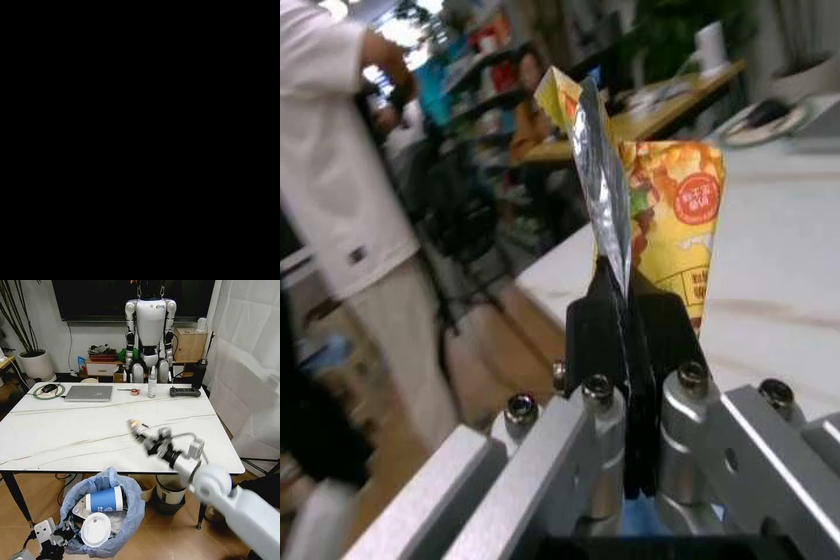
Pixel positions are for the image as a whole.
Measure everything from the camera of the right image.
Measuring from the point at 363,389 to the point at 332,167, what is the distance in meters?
1.634

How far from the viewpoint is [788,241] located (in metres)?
0.537

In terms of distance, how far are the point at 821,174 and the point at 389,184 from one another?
1.164 m

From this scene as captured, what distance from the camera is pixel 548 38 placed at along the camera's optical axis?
3662mm

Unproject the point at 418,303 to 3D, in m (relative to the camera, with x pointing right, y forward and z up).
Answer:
(-0.477, 1.306, -0.061)

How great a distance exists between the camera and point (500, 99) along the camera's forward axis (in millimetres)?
3051

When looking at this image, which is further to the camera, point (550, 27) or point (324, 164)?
point (550, 27)

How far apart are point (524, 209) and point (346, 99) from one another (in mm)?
2147

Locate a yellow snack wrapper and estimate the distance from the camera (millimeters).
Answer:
[664, 203], 153 millimeters

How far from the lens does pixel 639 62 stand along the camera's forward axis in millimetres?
2867

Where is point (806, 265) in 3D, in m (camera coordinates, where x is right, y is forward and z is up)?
(0.326, 0.481, 0.014)

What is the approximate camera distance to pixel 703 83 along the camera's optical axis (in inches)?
65.48

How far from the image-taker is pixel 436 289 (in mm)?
1432

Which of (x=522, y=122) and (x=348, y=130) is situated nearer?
(x=348, y=130)

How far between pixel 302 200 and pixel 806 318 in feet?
4.106

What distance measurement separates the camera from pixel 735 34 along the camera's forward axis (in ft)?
8.677

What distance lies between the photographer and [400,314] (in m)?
1.265

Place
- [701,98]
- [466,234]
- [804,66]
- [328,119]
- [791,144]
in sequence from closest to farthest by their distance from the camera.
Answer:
[791,144] → [328,119] → [701,98] → [804,66] → [466,234]
